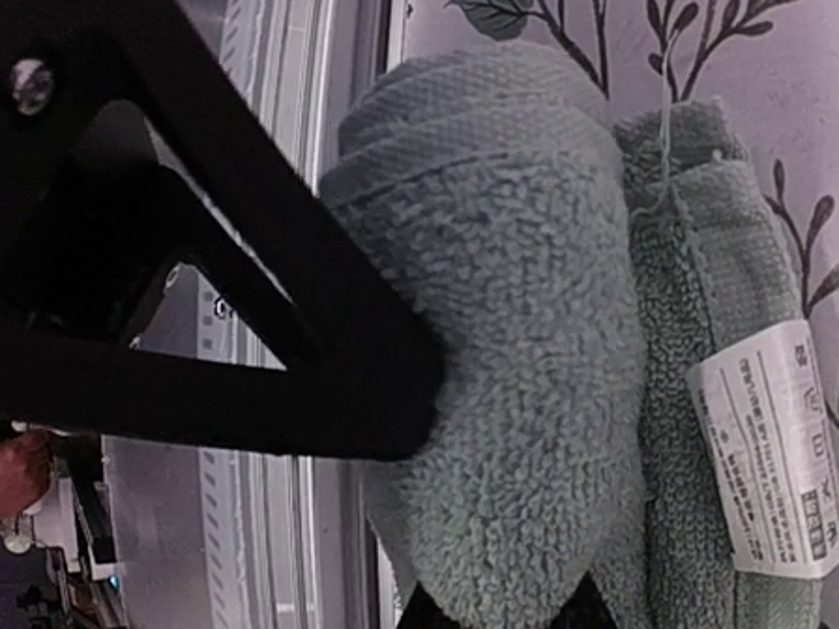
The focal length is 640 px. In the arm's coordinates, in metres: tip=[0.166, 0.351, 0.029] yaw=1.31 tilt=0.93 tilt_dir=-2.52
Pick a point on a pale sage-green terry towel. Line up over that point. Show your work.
Pale sage-green terry towel: pixel (714, 277)
Where the gripper would land: (609, 551)
Offset right in the picture ≈ 0.025 m
Offset up in the picture ≈ 0.050 m
Picture right, in the arm's axes = (cos(yaw), sin(yaw)) = (cos(1.31), sin(1.31)) = (0.258, 0.966)
Picture up, in the arm's axes = (-sin(yaw), cos(yaw)) = (-0.966, 0.258)
Move = offset right * picture right + offset up * picture up = 0.025 * (0.258, 0.966) + 0.050 * (-0.966, 0.258) = (-0.042, 0.037) m
Target = tip + move = (0.166, 0.351) + (-0.042, 0.037) = (0.124, 0.388) m
Length of the move = sqrt((-0.042)^2 + 0.037^2) = 0.056 m
Lined up already (within 0.02 m)? 0.056 >= 0.02, so no
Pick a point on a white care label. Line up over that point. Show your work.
White care label: pixel (755, 394)
Where the gripper would land: (609, 551)
Offset right in the picture ≈ 0.034 m
Offset up in the picture ≈ 0.033 m
Picture right, in the arm's axes = (cos(yaw), sin(yaw)) = (cos(1.31), sin(1.31)) = (0.258, 0.966)
Picture up, in the arm's axes = (-sin(yaw), cos(yaw)) = (-0.966, 0.258)
Move = offset right * picture right + offset up * picture up = 0.034 * (0.258, 0.966) + 0.033 * (-0.966, 0.258) = (-0.023, 0.041) m
Target = tip + move = (0.166, 0.351) + (-0.023, 0.041) = (0.143, 0.392) m
Length of the move = sqrt((-0.023)^2 + 0.041^2) = 0.047 m
Lined up already (within 0.02 m)? 0.047 >= 0.02, so no
